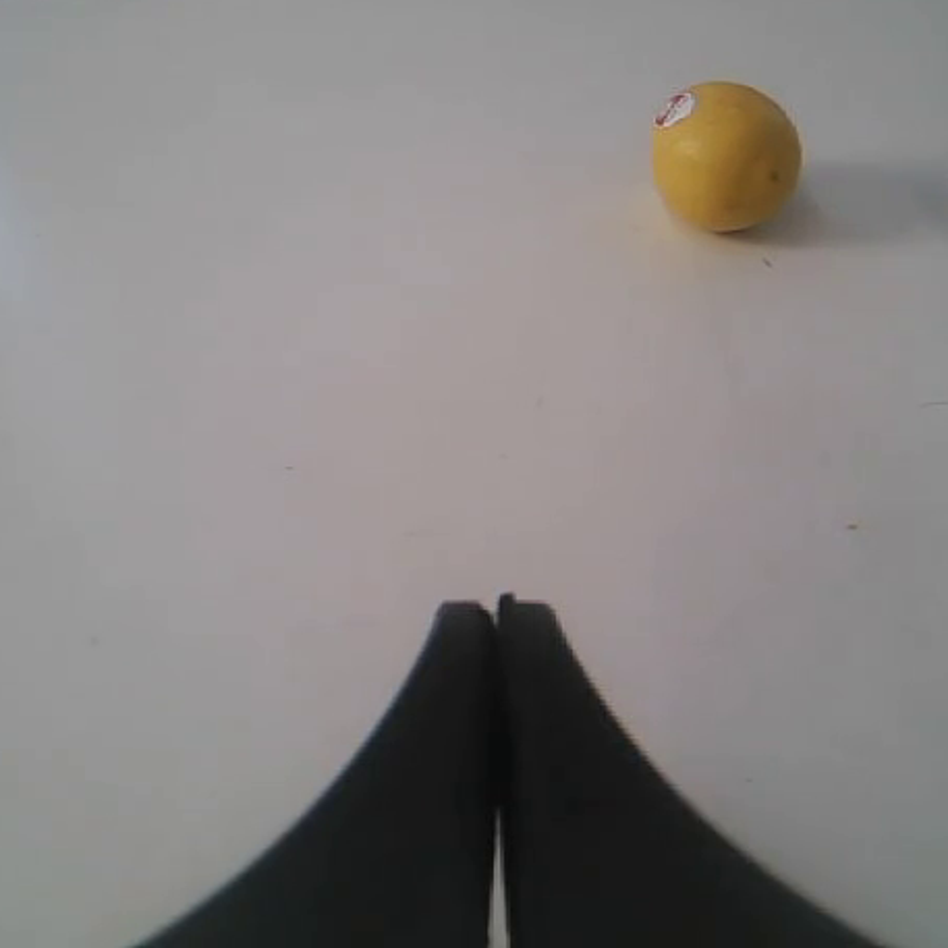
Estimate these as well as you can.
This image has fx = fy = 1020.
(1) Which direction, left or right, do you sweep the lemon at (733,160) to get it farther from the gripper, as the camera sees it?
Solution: right
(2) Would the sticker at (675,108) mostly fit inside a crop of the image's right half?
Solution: yes
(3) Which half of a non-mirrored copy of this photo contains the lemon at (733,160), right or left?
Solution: right
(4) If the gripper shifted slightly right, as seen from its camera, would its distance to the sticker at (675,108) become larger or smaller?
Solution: smaller
